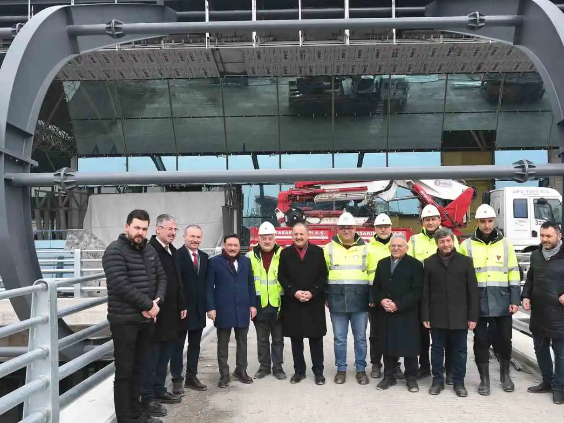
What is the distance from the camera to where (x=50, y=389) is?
3.70 meters

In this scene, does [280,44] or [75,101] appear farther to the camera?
[75,101]

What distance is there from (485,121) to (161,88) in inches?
486

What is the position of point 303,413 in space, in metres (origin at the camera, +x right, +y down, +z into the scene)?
(0.20, 1.83, 4.66)

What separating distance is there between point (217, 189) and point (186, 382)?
15.1 m

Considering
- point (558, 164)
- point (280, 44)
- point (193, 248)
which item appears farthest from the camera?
point (280, 44)

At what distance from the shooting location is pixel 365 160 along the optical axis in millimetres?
19976

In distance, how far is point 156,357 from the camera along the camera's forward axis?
4.82 m

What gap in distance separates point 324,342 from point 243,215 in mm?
12951

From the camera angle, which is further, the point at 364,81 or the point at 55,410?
the point at 364,81

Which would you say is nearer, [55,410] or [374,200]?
[55,410]

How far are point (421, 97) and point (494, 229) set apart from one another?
1463 centimetres

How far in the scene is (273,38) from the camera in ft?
57.0

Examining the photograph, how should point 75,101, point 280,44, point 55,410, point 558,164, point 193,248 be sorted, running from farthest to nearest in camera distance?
1. point 75,101
2. point 280,44
3. point 193,248
4. point 558,164
5. point 55,410

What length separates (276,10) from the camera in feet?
48.6

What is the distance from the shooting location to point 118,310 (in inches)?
156

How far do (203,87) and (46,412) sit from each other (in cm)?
1678

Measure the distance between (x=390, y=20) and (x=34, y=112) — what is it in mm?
3690

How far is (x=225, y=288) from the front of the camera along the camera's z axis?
18.8ft

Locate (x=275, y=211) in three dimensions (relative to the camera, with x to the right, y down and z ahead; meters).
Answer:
(-0.27, 0.01, 20.51)

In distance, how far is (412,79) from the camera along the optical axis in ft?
61.3

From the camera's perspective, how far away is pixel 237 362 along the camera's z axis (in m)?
5.90

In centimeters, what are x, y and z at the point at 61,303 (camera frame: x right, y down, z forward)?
(-472, 197, 1128)
